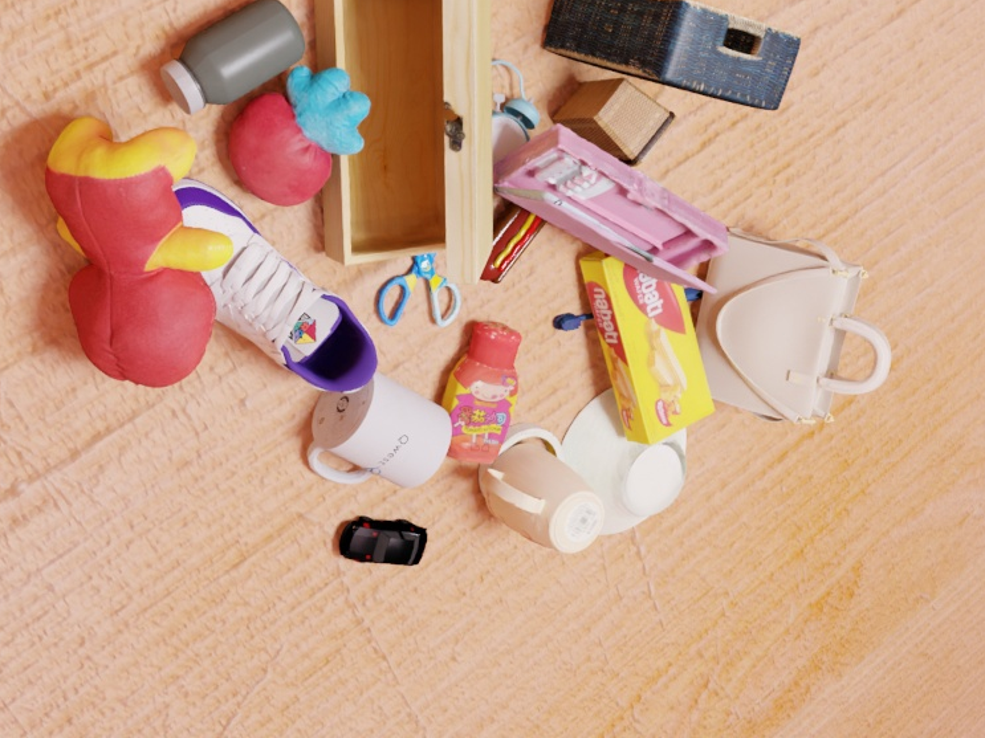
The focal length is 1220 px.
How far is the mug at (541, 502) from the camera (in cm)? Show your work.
Opposite edges: (496, 459), (589, 546)
Actual size: about 12.3 cm
Size in the image = sqrt((589 - 496)^2 + (546 - 459)^2) = 127 px
Depth = focal length * actual size / size in the image = 1220 * 12.3 / 127 = 118.2 cm
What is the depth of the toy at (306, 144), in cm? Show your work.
Opposite edges: (239, 183), (350, 77)
Actual size: about 12.5 cm
Size in the image = sqrt((350 - 239)^2 + (183 - 77)^2) = 153 px
Depth = focal length * actual size / size in the image = 1220 * 12.5 / 153 = 99.7 cm
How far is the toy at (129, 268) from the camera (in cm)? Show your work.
Opposite edges: (100, 120), (154, 388)
Actual size: about 20.9 cm
Size in the image = sqrt((154 - 100)^2 + (388 - 120)^2) = 273 px
Depth = focal length * actual size / size in the image = 1220 * 20.9 / 273 = 93.4 cm
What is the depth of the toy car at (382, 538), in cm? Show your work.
Opposite edges: (338, 537), (426, 545)
Actual size: about 8.5 cm
Size in the image = sqrt((426 - 338)^2 + (545 - 537)^2) = 88 px
Depth = focal length * actual size / size in the image = 1220 * 8.5 / 88 = 117.8 cm
